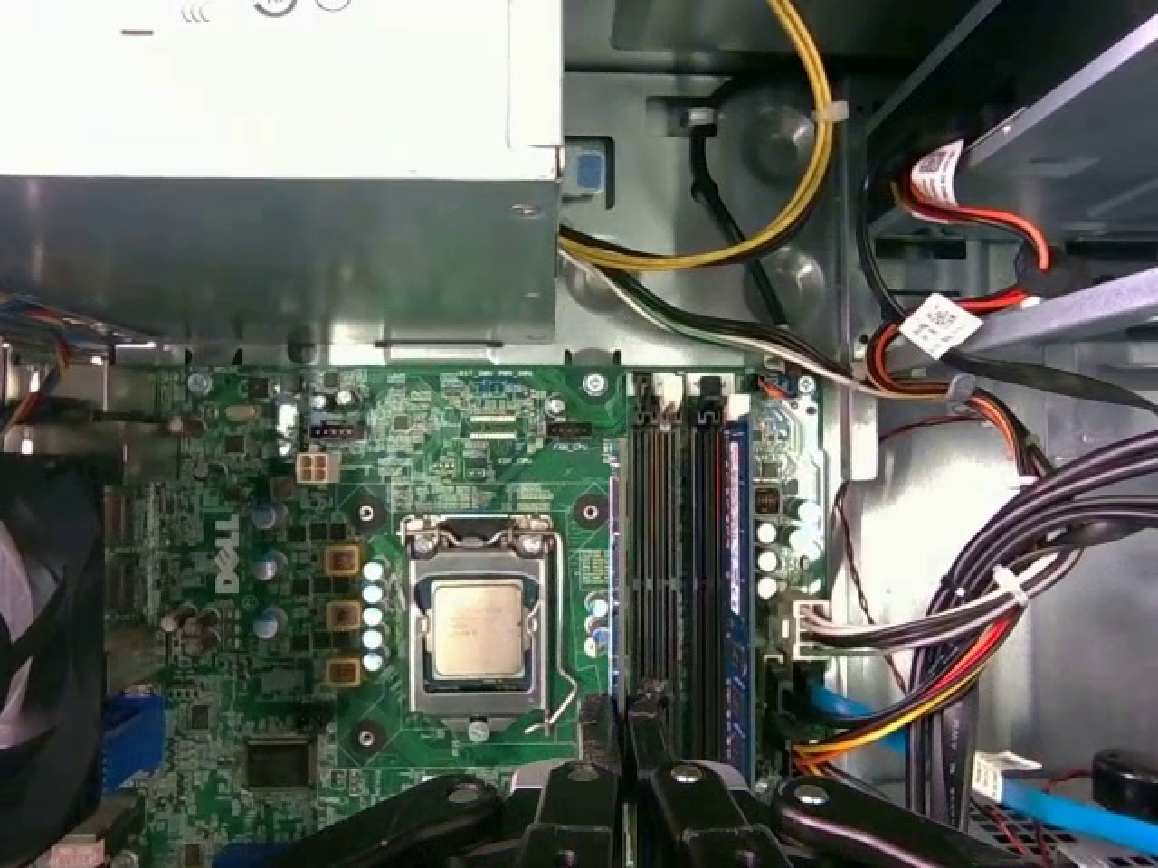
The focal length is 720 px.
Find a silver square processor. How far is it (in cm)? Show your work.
Position in the image: (476, 615)
Opposite edges: (475, 579), (475, 679)
Size in the image = 679 - 579 = 100 px
Real size: about 3.3 cm
Depth = focal length * real size / size in the image = 720 * 3.3 / 100 = 23.8 cm
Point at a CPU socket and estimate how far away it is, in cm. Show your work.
Position in the image: (484, 570)
Opposite edges: (481, 516), (481, 718)
Size in the image = 718 - 516 = 202 px
Real size: about 6.7 cm
Depth = focal length * real size / size in the image = 720 * 6.7 / 202 = 23.9 cm
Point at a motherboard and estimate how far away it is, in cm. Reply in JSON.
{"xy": [388, 570], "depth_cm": 23.9}
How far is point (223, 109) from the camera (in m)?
0.101
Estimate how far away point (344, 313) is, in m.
0.200
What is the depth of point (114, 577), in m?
0.235
